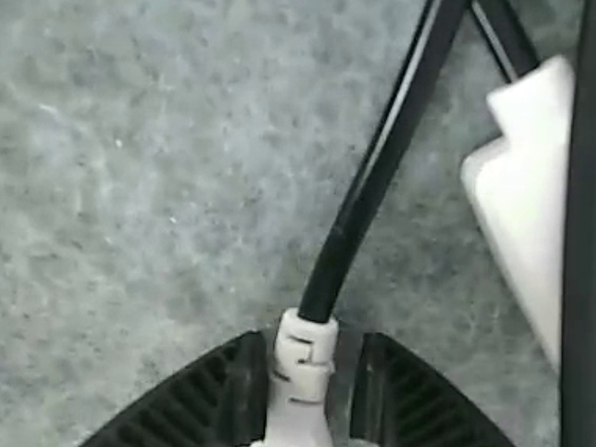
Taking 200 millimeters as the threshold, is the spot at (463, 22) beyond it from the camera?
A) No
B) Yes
A
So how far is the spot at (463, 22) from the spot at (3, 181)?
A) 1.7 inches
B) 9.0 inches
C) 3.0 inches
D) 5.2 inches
C
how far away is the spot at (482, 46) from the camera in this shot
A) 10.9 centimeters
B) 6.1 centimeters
A
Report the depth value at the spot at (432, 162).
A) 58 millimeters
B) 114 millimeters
B
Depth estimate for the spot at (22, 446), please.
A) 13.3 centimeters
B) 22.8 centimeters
A
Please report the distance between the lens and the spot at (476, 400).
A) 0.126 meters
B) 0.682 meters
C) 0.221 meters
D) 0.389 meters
A
